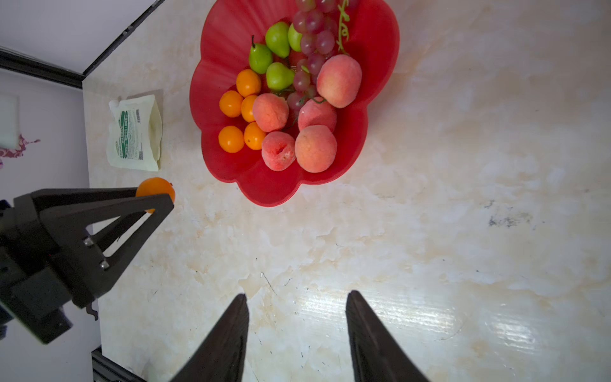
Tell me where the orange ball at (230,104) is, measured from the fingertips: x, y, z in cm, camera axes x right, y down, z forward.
[-8.6, -14.4, 18.3]
